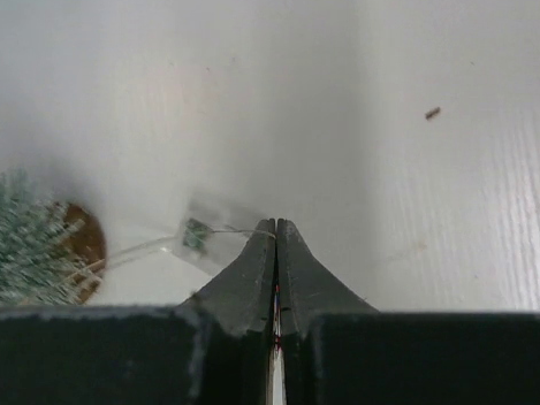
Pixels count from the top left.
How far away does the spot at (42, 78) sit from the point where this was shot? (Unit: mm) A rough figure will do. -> 370 millimetres
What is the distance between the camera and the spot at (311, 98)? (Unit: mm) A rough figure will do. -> 288 millimetres
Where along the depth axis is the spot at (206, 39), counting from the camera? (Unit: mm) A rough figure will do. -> 312 millimetres
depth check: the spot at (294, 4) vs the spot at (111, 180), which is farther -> the spot at (111, 180)
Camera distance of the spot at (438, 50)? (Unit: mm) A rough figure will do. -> 258 millimetres
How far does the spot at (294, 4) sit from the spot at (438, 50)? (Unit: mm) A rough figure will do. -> 97 millimetres
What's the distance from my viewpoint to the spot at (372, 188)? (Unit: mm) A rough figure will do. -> 279 millimetres
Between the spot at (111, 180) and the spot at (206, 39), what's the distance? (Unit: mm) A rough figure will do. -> 131 millimetres
